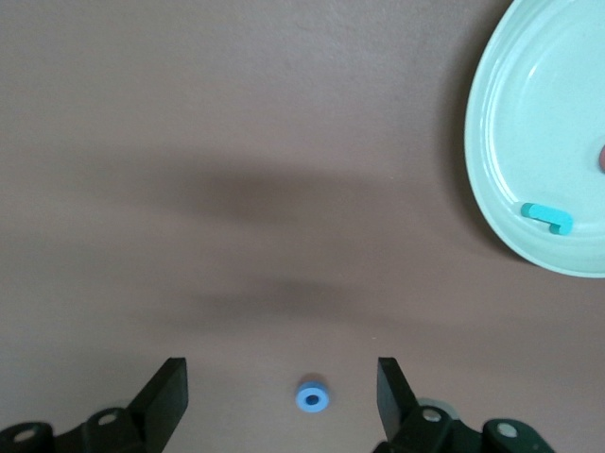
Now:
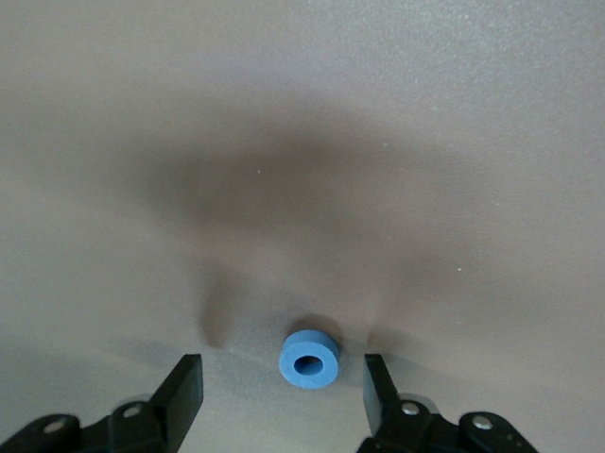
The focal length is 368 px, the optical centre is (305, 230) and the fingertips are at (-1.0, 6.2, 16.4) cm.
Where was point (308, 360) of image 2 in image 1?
[312, 397]
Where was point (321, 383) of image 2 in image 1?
[320, 408]
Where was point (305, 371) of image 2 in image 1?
[311, 403]
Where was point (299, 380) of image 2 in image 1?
[307, 408]
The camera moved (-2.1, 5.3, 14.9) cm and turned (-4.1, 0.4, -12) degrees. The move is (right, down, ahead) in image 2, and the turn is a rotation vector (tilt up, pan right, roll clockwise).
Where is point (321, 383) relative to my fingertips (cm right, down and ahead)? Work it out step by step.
Same point in image 1: (320, 408)
Lens distortion: small, but the shift is too small to rely on once the turn is undone
Depth by eye ≈ 14.4 cm
Right of the camera = (x - centre x) * depth / focal length = (321 - 305) * 14.4 / 368 = 0.6 cm
Down from the camera = (y - centre y) * depth / focal length = (383 - 230) * 14.4 / 368 = 6.0 cm
From the fingertips = (right, down, depth) - fingertips = (0.6, 6.0, 14.4) - (-1.0, 6.2, 16.4) = (1.6, -0.2, -2.0) cm
Is that point where the fingertips would close? yes
